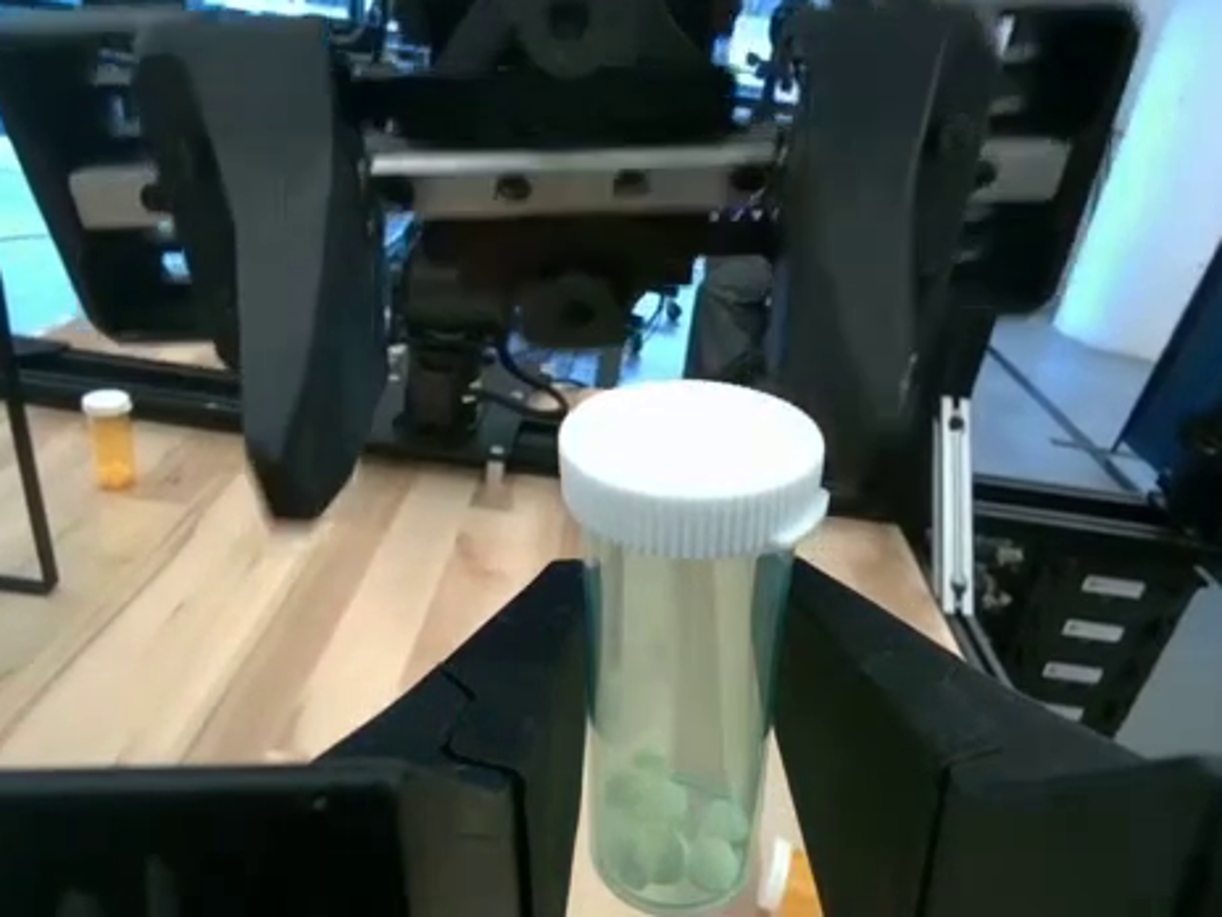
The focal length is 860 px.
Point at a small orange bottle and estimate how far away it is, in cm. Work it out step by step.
Pixel: (104, 404)
Edges: (105, 390), (115, 489)
Apparent size = sqrt((115 - 105)**2 + (489 - 390)**2) = 100 px
Actual size ~ 6.7 cm
Distance from the camera = focal length * actual size / apparent size = 860 * 6.7 / 100 = 57.6 cm
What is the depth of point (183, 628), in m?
0.45
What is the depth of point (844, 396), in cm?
10.0
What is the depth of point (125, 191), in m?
0.15
